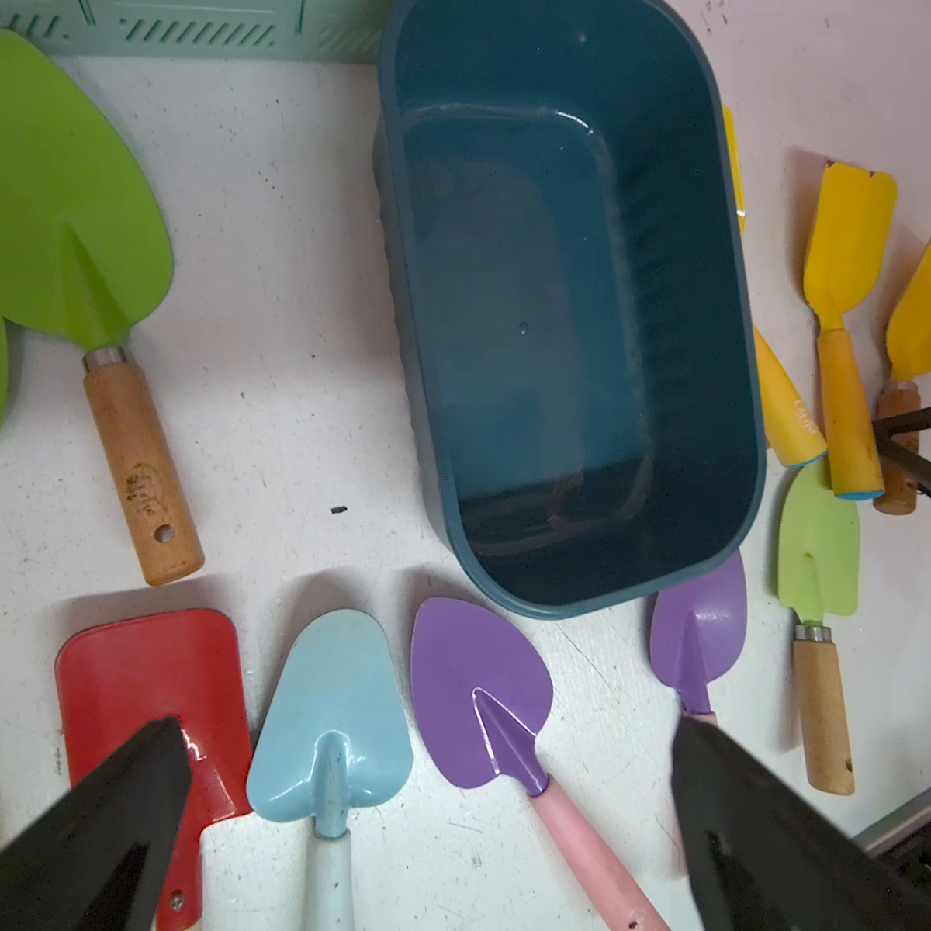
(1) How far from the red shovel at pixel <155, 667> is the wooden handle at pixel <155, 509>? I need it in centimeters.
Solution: 6.3 cm
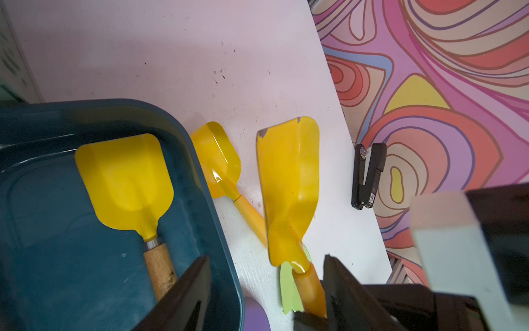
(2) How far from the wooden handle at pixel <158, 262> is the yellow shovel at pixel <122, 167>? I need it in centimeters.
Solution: 9.5 cm
